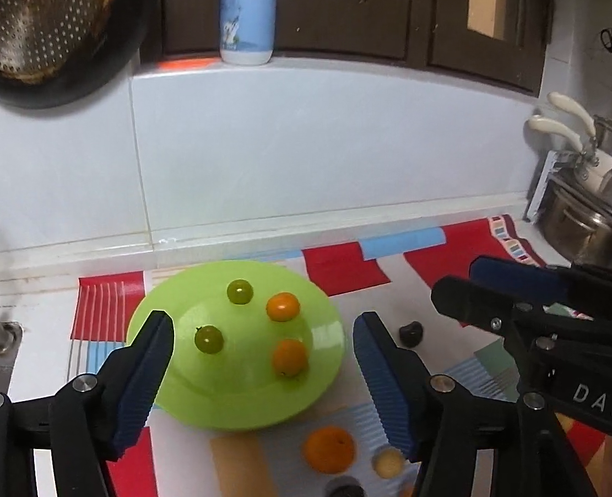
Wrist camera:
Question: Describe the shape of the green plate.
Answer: The green plate is round.

Question: what is distance of the yellowish fruit at (x=389, y=464) to the camera
Answer: About 0.227 meters.

Question: So how far away from us is the green plate at (x=179, y=385) in this picture?
Answer: About 0.276 meters.

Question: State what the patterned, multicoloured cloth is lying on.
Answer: The cloth is lying on a white countertop.

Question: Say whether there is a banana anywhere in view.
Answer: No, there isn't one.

Question: From where this photo was taken, how far away is the soap bottle at (x=248, y=5)?
Answer: About 0.276 meters.

